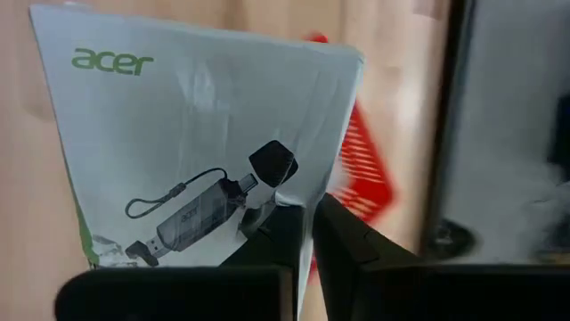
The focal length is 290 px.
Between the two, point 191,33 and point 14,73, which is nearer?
point 191,33

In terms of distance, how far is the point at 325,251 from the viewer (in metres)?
0.084

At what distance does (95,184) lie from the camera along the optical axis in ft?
0.339

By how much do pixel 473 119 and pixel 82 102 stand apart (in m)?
0.359

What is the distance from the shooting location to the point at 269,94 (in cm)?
9.5

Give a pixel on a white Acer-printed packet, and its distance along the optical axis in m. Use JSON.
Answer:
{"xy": [205, 152], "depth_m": 0.100}

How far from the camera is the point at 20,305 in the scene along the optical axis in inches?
7.17

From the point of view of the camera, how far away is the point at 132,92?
9.7 cm

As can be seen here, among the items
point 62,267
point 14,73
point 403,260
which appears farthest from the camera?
point 62,267

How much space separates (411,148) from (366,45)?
108 mm

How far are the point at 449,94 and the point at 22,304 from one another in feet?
1.287

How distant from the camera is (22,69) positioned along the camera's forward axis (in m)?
0.165

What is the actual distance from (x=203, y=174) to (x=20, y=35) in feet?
0.503

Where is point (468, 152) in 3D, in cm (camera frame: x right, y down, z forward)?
(21.1, -0.8, 32.8)

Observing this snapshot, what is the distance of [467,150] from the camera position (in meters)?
0.327

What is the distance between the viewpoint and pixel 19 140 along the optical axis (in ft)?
0.560

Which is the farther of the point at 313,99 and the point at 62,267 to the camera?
the point at 62,267

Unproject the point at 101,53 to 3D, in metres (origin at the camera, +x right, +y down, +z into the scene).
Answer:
(-0.059, -0.034, 0.094)
